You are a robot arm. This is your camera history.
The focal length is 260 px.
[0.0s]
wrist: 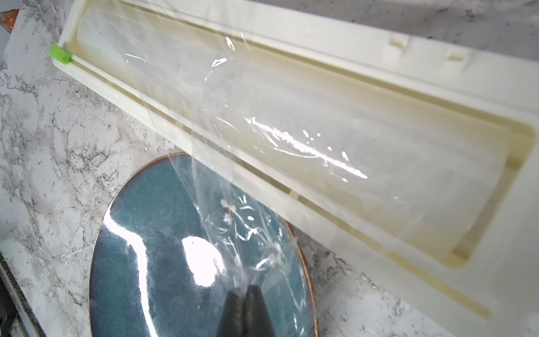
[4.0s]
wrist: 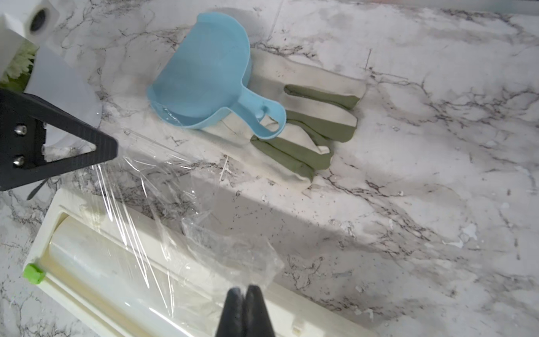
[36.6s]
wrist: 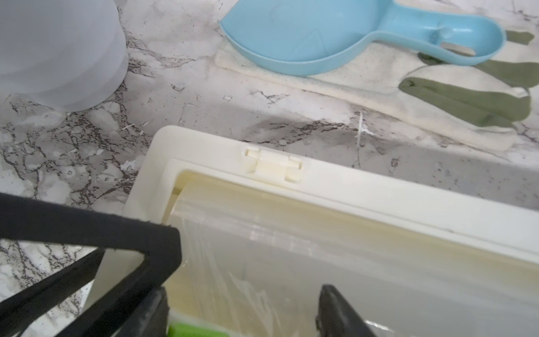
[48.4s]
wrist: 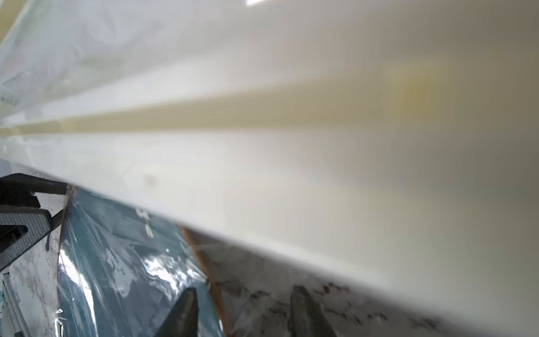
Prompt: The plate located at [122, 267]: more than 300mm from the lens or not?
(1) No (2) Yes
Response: (1) No

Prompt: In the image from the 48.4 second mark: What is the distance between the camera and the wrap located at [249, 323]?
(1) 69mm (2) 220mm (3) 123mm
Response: (3) 123mm

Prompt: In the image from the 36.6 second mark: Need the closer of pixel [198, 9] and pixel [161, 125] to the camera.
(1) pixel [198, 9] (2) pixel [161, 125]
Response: (2) pixel [161, 125]

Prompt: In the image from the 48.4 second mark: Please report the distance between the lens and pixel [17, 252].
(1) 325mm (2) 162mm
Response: (2) 162mm

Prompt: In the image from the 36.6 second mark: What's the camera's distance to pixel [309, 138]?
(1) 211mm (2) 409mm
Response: (1) 211mm

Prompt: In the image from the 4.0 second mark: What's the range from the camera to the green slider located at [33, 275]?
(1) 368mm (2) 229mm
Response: (2) 229mm

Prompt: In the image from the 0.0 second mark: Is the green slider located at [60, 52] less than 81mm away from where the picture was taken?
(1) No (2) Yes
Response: (1) No

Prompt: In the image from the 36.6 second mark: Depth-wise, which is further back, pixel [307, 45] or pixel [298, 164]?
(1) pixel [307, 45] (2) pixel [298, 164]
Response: (1) pixel [307, 45]

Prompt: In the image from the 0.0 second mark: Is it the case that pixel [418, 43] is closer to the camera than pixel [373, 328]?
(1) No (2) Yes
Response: (2) Yes

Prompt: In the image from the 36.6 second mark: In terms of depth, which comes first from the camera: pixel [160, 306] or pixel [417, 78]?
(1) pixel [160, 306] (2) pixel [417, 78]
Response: (1) pixel [160, 306]

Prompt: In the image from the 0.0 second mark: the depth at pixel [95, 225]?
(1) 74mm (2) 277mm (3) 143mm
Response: (2) 277mm

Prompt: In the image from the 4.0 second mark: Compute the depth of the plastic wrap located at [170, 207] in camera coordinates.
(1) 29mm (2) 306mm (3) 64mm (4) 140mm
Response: (2) 306mm

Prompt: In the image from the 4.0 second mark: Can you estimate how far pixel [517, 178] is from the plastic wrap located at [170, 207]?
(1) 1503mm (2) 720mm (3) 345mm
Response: (3) 345mm

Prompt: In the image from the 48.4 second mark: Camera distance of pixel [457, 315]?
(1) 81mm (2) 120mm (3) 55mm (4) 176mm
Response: (1) 81mm

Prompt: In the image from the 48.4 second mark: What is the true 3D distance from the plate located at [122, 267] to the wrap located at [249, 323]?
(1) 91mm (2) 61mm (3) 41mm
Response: (1) 91mm

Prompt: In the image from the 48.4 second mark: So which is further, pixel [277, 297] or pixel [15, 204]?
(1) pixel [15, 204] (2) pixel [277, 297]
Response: (1) pixel [15, 204]

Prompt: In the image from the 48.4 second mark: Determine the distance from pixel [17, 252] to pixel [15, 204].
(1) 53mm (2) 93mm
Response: (1) 53mm

